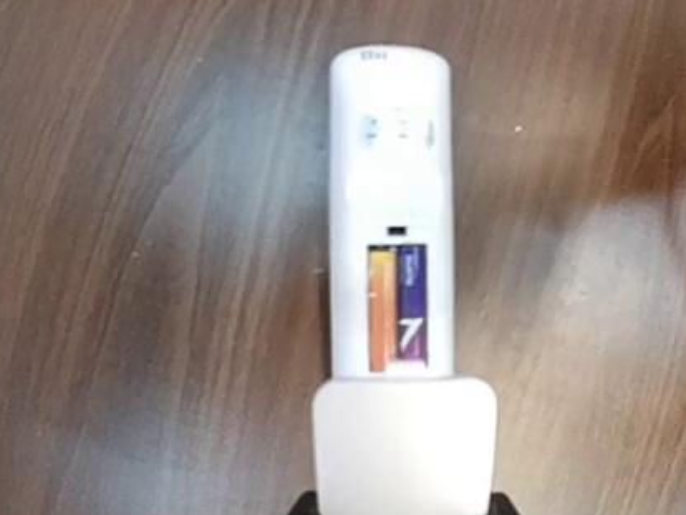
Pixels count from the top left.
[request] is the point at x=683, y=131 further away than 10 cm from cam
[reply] yes
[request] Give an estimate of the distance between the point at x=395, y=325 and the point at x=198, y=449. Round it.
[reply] 10 cm
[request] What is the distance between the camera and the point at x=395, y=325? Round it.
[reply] 19 cm
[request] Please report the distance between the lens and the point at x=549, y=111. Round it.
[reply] 22 cm
